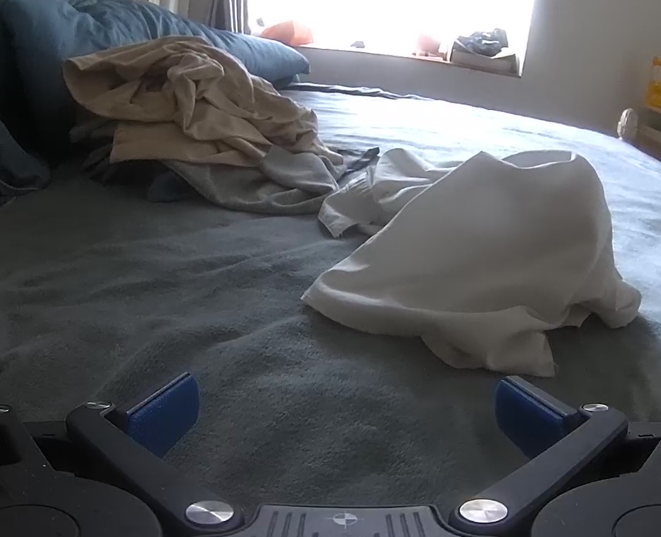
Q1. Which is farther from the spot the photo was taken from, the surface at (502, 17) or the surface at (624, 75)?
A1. the surface at (502, 17)

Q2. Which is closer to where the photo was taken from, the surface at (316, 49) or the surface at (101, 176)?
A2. the surface at (101, 176)

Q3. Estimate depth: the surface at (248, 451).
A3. 23.8 centimeters

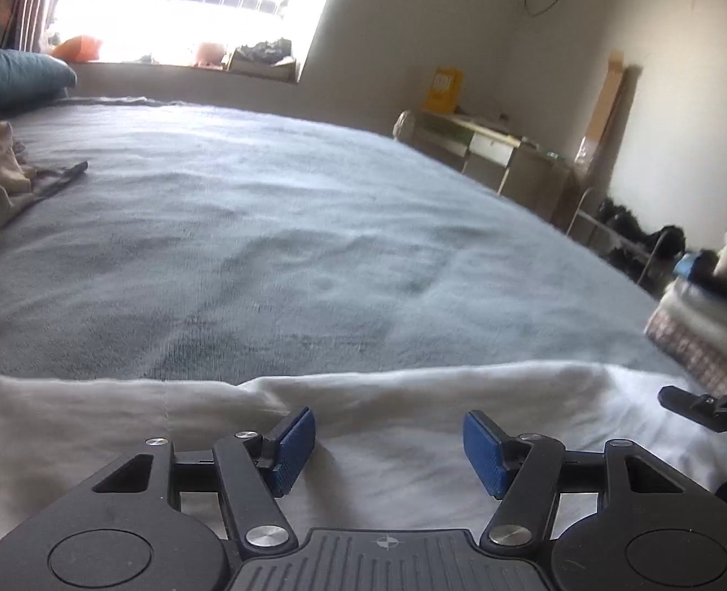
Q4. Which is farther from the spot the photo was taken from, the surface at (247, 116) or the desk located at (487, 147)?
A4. the desk located at (487, 147)

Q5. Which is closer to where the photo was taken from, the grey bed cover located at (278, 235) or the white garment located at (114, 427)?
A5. the white garment

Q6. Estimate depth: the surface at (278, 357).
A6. 24.0 centimeters

